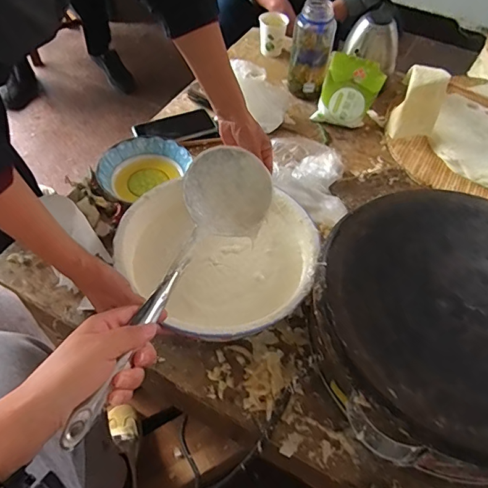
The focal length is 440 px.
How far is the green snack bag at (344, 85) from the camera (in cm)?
92.0
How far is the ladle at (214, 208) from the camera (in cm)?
46.0
